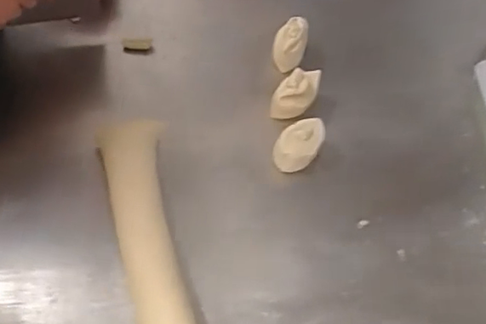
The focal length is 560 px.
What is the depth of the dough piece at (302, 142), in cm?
63.1
